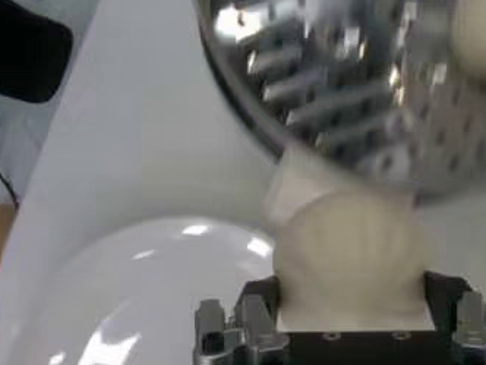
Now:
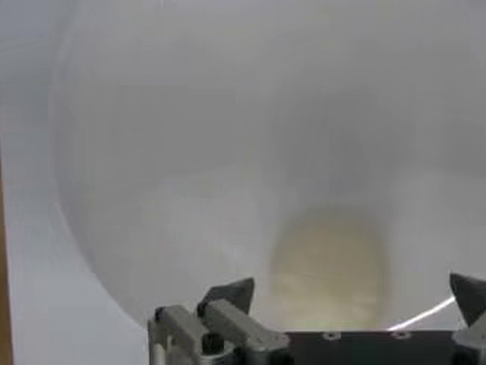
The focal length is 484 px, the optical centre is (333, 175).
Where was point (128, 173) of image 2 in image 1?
out of view
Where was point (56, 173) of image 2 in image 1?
out of view
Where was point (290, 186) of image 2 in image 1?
out of view
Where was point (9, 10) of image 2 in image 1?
[20, 240]
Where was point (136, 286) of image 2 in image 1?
out of view
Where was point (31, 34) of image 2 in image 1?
[28, 258]
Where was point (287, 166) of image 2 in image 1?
out of view
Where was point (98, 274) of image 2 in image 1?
out of view
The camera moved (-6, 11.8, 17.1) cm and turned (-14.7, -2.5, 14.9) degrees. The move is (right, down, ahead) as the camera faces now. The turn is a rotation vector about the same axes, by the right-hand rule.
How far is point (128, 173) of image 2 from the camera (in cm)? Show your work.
Match in image 1: out of view, so can't triangulate
Depth ~ 30.7 cm
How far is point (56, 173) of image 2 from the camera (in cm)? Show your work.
Match in image 1: out of view, so can't triangulate
Depth ~ 28.9 cm
